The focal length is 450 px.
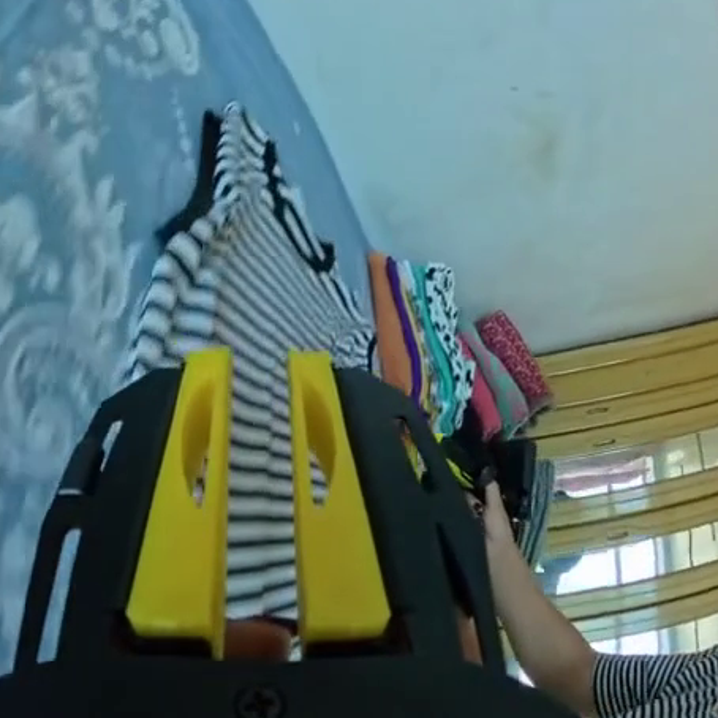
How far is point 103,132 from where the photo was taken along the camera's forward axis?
388 millimetres

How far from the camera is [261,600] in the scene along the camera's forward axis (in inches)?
18.86

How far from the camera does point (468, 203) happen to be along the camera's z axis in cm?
181.6

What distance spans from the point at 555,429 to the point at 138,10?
3111mm

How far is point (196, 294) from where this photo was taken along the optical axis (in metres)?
0.517

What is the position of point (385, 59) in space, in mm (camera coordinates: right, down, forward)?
(119, -895, 1184)

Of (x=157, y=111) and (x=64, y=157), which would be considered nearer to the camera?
(x=64, y=157)

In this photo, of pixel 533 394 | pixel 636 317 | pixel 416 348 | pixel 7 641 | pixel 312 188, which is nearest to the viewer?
pixel 7 641

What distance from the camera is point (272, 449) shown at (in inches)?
24.01

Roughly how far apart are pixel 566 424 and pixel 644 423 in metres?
0.562

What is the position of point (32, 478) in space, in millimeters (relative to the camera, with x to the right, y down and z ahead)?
(-229, 87, 252)

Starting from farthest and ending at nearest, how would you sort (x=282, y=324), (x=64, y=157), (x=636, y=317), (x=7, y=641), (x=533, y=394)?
(x=636, y=317), (x=533, y=394), (x=282, y=324), (x=64, y=157), (x=7, y=641)

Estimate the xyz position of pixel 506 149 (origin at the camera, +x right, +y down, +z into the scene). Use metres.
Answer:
(0.583, -0.772, 1.558)

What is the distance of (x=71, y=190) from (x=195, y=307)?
0.687ft

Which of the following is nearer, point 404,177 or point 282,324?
point 282,324

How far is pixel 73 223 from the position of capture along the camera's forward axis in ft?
1.097

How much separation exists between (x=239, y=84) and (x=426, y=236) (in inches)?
52.10

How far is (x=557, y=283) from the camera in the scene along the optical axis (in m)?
2.437

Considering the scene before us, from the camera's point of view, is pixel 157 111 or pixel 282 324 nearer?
pixel 157 111

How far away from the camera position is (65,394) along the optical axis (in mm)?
300

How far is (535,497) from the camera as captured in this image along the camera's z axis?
2.037m

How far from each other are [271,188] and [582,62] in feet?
3.916

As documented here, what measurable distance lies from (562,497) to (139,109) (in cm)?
311.3
